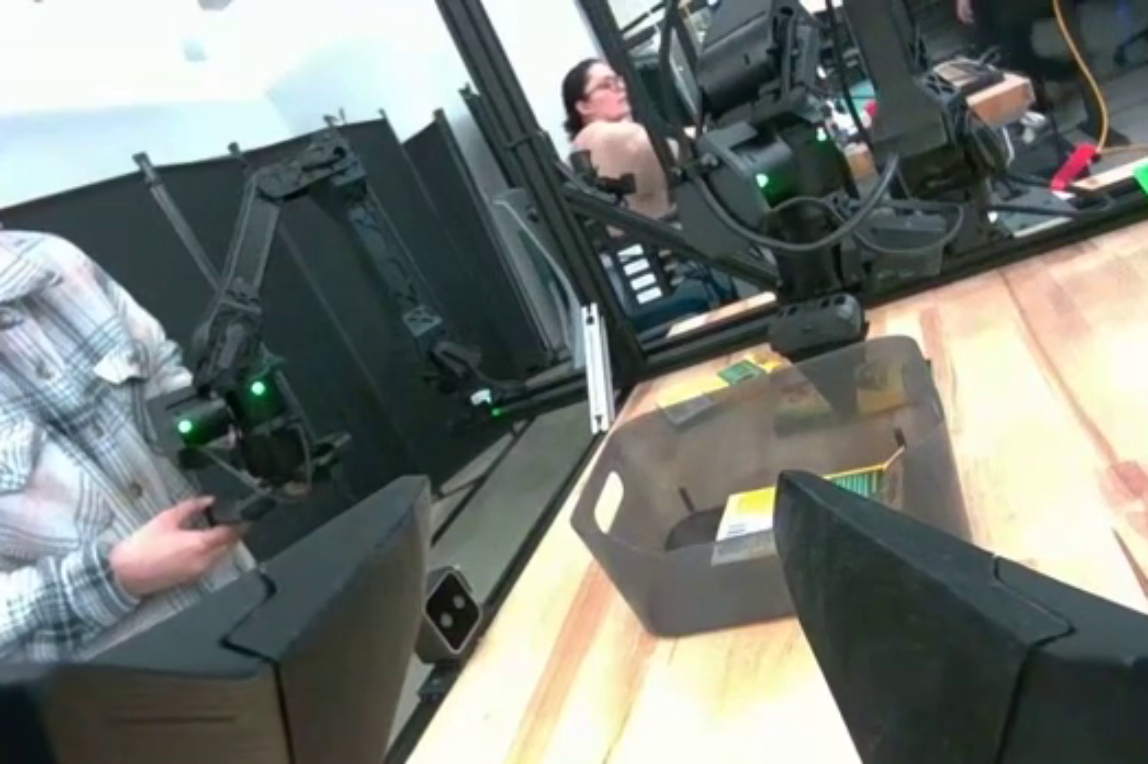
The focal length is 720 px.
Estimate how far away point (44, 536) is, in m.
0.581
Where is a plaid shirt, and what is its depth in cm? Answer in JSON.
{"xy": [9, 475], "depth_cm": 57.1}
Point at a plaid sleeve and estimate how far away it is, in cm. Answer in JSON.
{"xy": [23, 613], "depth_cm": 53.8}
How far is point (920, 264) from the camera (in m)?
0.464
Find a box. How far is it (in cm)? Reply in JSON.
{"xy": [839, 416], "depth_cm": 43.5}
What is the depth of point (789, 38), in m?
0.433
